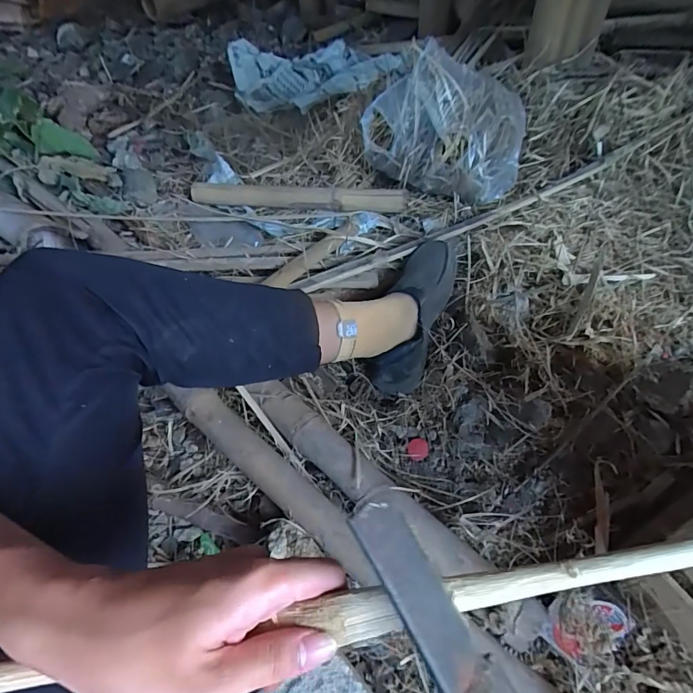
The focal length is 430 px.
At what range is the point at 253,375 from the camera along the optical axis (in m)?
0.516

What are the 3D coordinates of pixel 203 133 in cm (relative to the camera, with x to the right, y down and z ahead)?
(-36.2, -54.0, 107.7)

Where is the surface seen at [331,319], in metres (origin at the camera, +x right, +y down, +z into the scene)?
(-0.020, -0.036, 0.559)

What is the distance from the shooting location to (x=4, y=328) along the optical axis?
33.0cm

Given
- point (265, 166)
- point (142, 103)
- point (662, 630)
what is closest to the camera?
point (662, 630)

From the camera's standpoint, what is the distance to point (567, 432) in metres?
0.591

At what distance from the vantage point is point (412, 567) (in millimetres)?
210

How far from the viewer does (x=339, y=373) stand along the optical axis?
0.669m

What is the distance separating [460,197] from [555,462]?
0.510 metres

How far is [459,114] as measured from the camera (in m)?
0.743

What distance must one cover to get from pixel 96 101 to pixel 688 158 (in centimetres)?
142.6

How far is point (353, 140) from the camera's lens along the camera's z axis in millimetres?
873

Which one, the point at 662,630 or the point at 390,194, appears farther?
the point at 390,194

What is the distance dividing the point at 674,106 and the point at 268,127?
89.7 centimetres

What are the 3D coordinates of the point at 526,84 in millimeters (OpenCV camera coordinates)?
(414, -601, 976)

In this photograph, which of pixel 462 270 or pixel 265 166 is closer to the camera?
pixel 462 270

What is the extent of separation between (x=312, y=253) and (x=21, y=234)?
0.498 m

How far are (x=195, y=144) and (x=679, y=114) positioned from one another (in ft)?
3.391

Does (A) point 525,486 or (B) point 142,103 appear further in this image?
(B) point 142,103

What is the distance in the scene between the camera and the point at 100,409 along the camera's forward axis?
346 millimetres

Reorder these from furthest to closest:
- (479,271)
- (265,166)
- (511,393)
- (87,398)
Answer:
(265,166) → (479,271) → (511,393) → (87,398)

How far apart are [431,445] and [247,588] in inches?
17.51

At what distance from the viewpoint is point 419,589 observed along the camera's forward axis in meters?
0.206
